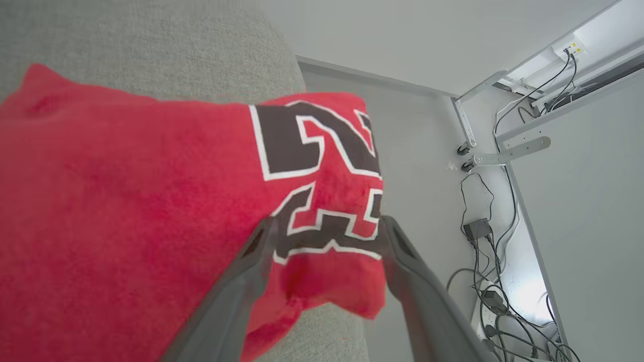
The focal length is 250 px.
The distance between the lens and pixel (581, 189) is 24 in.
Pixel (572, 173) lies at a distance from pixel (544, 255) of about 9 in.
The estimated depth of pixel (579, 310) from the camera is 24 in.
Pixel (579, 323) appears at a camera distance of 24 in.
Relative to the camera, pixel (572, 173) sits at a depth of 25 in.
Between pixel (561, 267) and pixel (544, 142), the distance is 13 in.
In camera coordinates, pixel (561, 267) has a depth of 25 in.
Along the camera's viewing axis, pixel (544, 255) is 26 in out.
